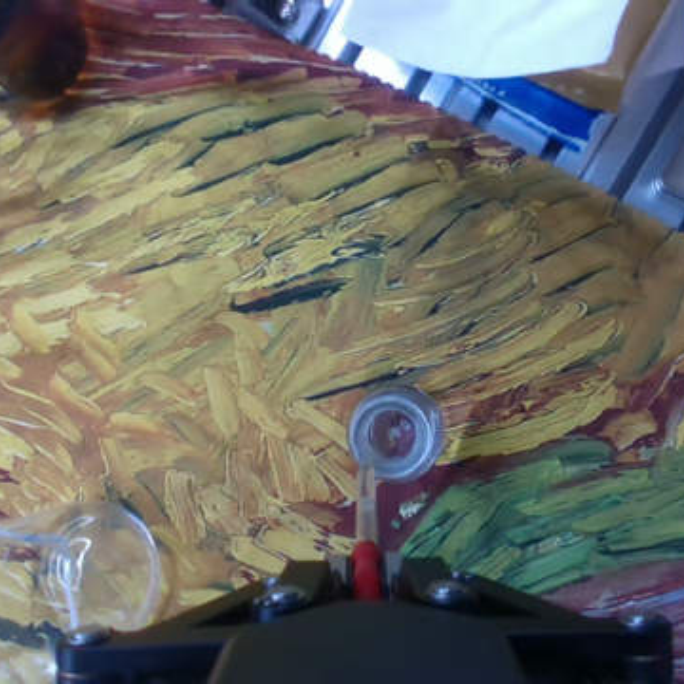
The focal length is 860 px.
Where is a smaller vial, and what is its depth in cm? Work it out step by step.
Location: (398, 428)
Opposite edges: (348, 435), (443, 435)
Size in the image = 443 − 348 = 95 px
True size ≈ 4.2 cm
Depth = focal length × true size / size in the image = 860 × 4.2 / 95 = 38.0 cm
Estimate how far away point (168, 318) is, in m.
0.46
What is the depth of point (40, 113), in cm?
47.5
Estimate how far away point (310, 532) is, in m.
0.45
